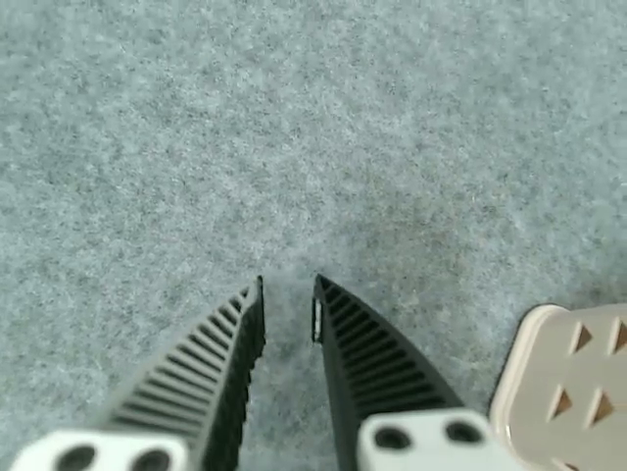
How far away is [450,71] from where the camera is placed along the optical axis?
0.196 m

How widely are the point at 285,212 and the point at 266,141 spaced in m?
0.029

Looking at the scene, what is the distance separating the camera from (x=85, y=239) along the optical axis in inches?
5.99

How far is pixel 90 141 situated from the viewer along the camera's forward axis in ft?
0.522

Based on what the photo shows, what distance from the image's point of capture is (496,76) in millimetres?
200

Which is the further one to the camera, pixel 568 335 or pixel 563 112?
pixel 563 112

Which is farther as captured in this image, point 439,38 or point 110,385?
point 439,38

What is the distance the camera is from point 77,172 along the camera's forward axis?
0.512ft

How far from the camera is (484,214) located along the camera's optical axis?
18.5cm

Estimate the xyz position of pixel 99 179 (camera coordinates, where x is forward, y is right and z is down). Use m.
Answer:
(0.157, -0.075, -0.021)

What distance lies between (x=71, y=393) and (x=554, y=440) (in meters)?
0.152

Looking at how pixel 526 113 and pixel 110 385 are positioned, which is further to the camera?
pixel 526 113

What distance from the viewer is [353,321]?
0.362ft

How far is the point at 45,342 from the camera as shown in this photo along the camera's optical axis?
0.143 metres

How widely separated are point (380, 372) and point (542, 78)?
6.95 inches

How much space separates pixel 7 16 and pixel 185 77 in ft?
0.224

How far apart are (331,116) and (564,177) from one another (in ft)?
0.351

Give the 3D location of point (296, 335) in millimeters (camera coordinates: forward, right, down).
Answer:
(159, -5, 34)

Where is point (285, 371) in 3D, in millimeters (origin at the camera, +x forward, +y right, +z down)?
(156, -9, 46)

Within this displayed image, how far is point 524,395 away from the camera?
0.158 m

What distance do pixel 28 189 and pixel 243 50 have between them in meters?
0.095
